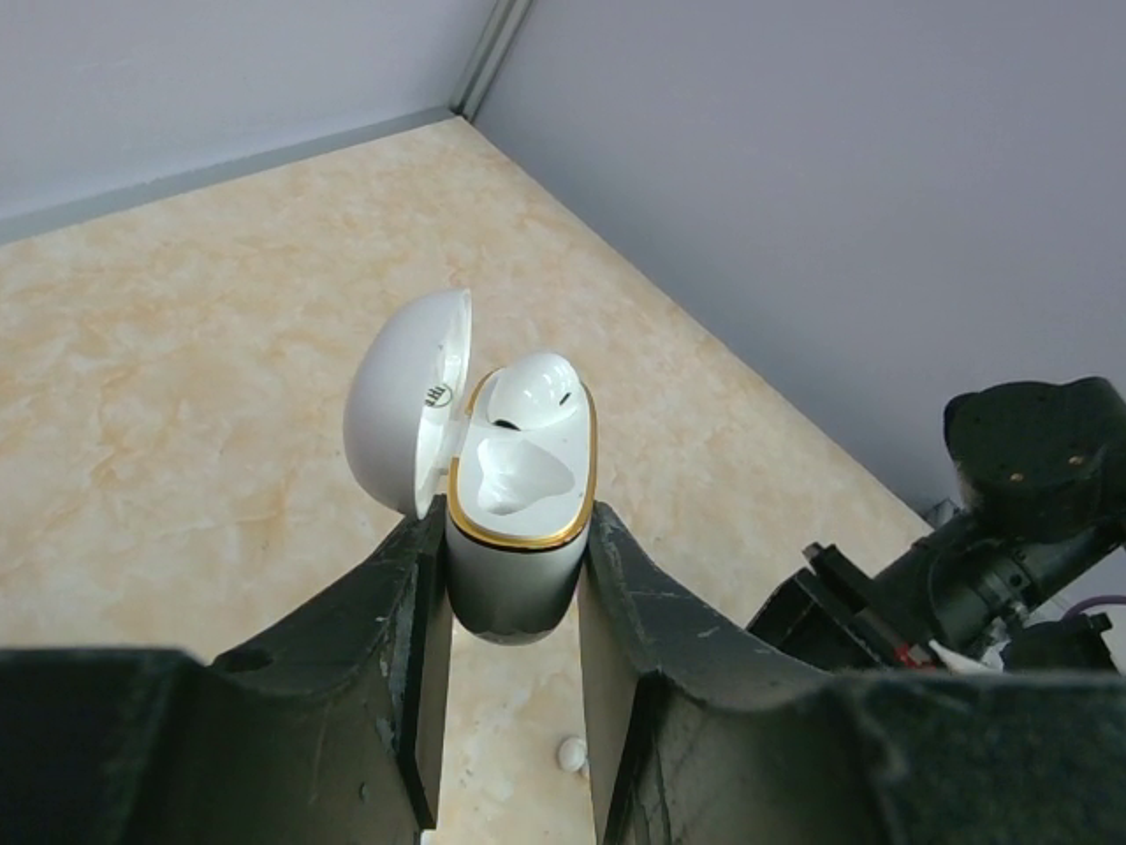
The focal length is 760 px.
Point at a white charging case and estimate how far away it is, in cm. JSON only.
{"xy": [424, 444], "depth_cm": 11.7}
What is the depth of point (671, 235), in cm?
88.3
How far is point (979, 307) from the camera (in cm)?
75.5
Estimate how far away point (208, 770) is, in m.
0.040
